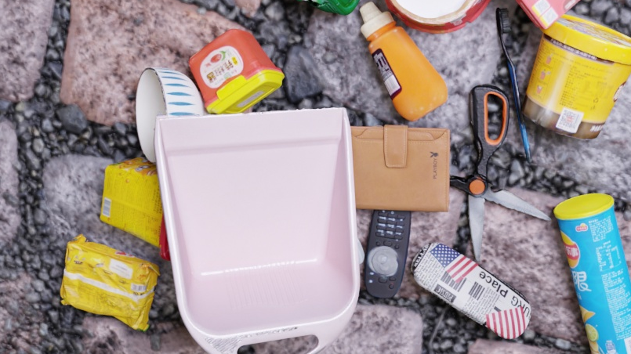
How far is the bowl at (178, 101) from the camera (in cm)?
87.9
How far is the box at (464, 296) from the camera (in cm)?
89.6
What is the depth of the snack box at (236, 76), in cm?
86.8
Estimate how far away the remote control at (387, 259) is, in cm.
92.3
